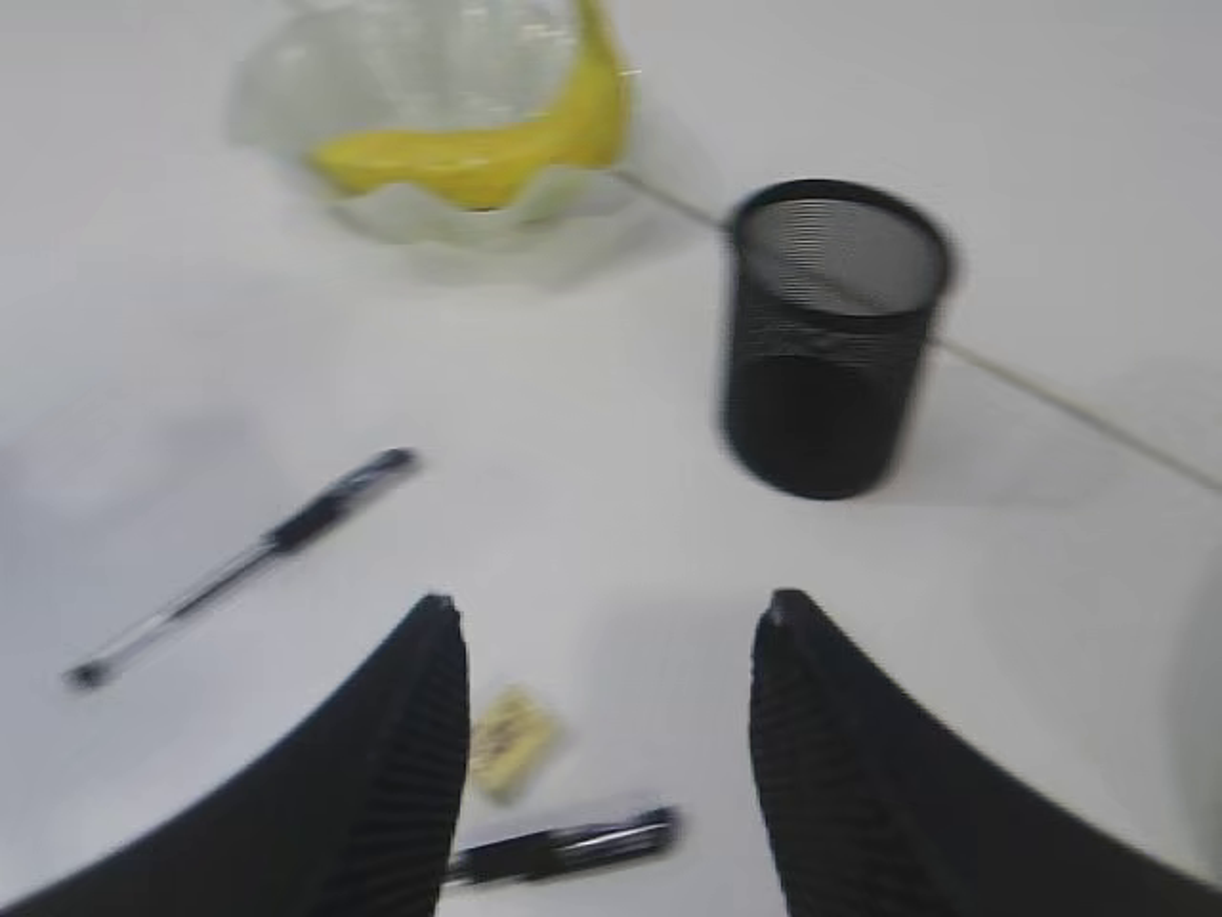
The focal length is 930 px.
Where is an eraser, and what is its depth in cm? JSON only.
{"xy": [510, 738], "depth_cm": 31.0}
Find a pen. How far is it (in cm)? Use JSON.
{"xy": [566, 847], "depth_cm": 29.2}
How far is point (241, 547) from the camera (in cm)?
37.3
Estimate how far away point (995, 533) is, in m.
0.38
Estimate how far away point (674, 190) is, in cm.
54.1
